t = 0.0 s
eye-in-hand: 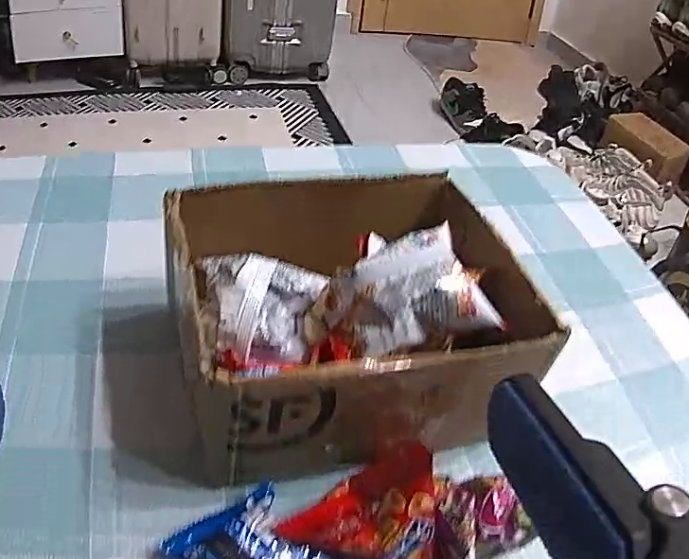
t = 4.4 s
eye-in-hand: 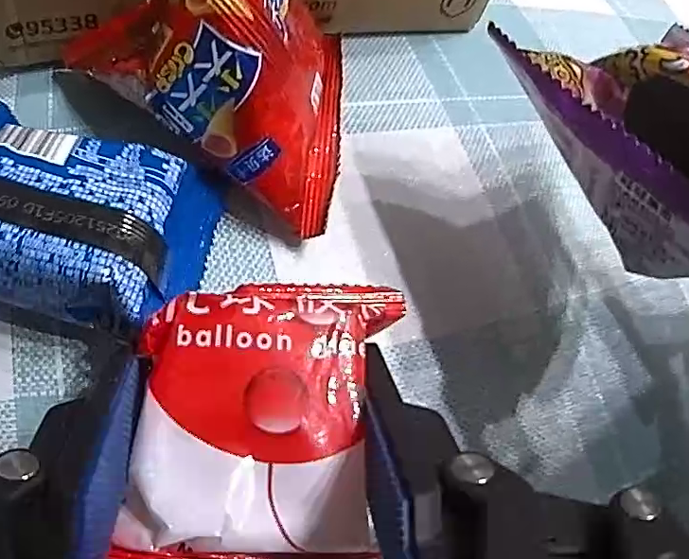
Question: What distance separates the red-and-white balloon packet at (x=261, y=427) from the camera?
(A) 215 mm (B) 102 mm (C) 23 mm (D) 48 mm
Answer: (B) 102 mm

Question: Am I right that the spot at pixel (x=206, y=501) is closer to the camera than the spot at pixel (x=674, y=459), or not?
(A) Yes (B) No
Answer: (A) Yes

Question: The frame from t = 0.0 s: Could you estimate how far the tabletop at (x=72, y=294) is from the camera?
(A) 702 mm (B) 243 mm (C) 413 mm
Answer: (C) 413 mm

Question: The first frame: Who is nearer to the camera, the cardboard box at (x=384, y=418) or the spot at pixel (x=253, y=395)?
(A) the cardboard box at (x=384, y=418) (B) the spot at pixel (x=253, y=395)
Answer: (B) the spot at pixel (x=253, y=395)

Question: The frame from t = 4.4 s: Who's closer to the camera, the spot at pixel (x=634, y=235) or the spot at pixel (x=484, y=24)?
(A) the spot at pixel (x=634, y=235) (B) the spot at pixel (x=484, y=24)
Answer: (A) the spot at pixel (x=634, y=235)

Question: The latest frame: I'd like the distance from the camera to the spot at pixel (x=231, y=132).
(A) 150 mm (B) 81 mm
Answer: (A) 150 mm

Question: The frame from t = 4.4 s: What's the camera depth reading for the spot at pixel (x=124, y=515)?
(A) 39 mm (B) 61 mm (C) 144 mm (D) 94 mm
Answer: (D) 94 mm

